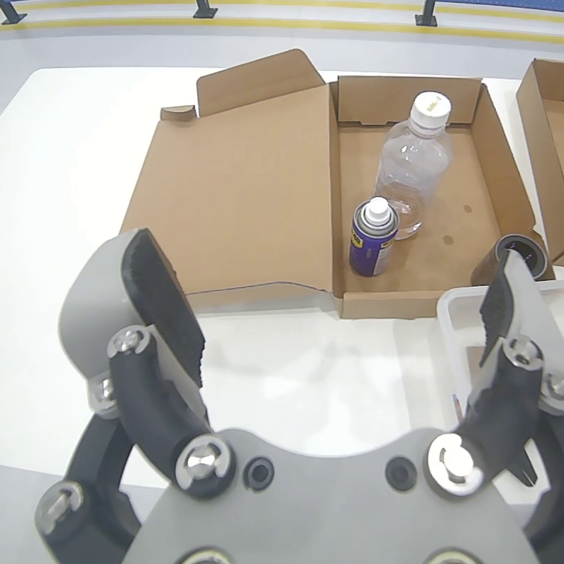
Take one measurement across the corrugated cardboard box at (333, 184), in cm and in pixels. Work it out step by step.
True size ~ 49.8 cm
Edges: (142, 171), (527, 198)
Size in the image = sqrt((527 - 142)**2 + (198 - 171)**2) = 386 px
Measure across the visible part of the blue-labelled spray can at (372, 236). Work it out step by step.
True size ~ 4.1 cm
Edges: (351, 233), (394, 239)
Size in the image = sqrt((394 - 351)**2 + (239 - 233)**2) = 43 px
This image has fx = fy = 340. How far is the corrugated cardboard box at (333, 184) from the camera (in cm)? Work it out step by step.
Depth = focal length * true size / size in the image = 340 * 49.8 / 386 = 43.9 cm
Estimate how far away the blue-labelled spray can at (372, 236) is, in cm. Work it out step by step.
Depth = focal length * true size / size in the image = 340 * 4.1 / 43 = 32.4 cm
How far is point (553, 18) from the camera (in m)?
2.18
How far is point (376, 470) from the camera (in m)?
0.06
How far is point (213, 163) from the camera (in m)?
0.45
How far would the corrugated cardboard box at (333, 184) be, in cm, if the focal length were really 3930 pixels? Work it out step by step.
Depth = focal length * true size / size in the image = 3930 * 49.8 / 386 = 507.0 cm
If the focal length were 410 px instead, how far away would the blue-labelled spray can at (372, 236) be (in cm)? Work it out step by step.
Depth = focal length * true size / size in the image = 410 * 4.1 / 43 = 39.1 cm
